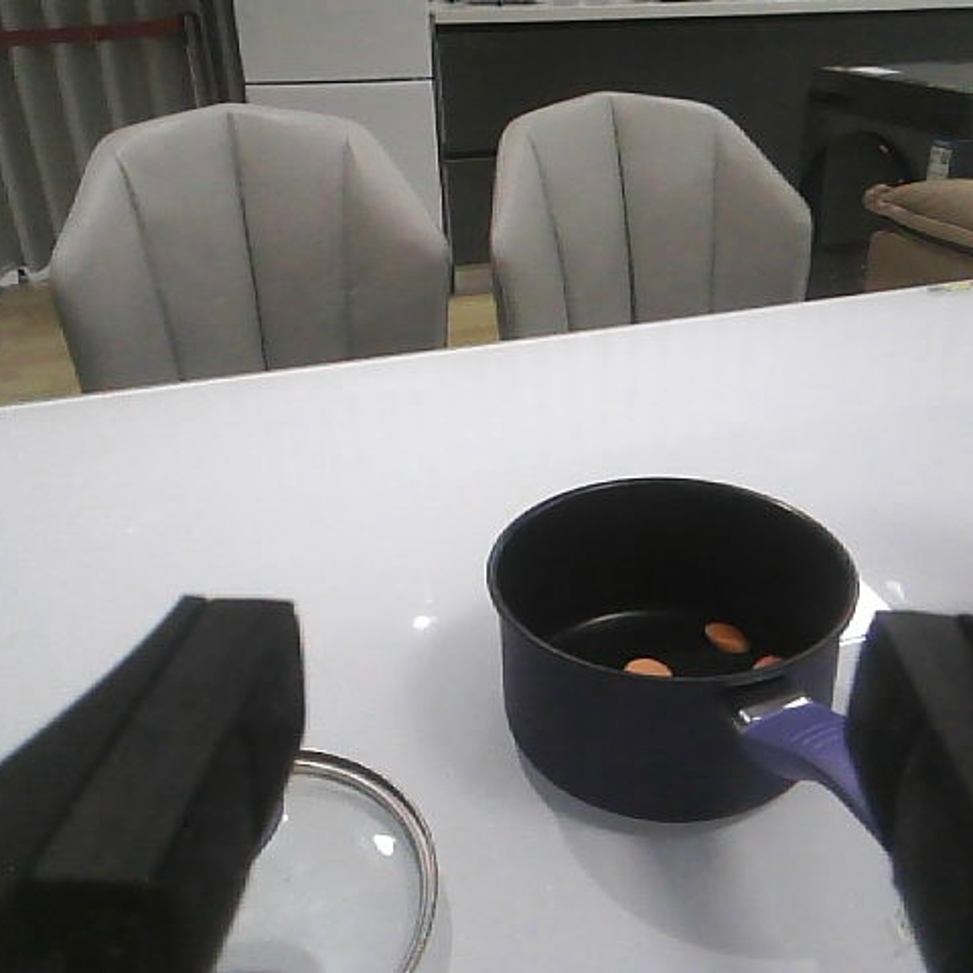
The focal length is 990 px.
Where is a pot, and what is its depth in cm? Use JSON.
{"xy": [702, 578], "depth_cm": 54.0}
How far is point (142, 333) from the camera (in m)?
1.25
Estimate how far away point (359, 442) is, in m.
0.78
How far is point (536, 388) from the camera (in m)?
0.87
